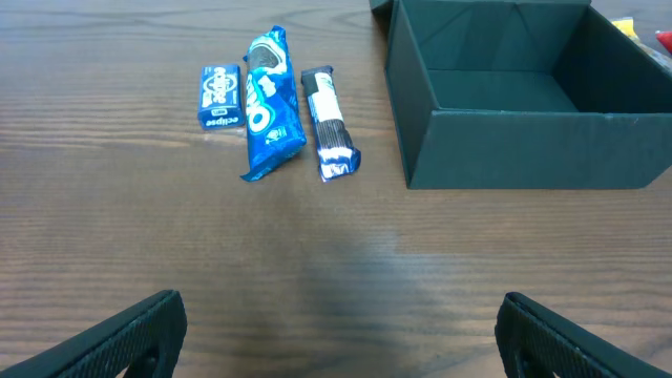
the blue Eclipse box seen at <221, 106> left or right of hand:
left
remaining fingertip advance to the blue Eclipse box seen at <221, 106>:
0.235 meters
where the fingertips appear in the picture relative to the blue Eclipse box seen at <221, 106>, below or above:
below
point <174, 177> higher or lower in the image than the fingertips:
higher
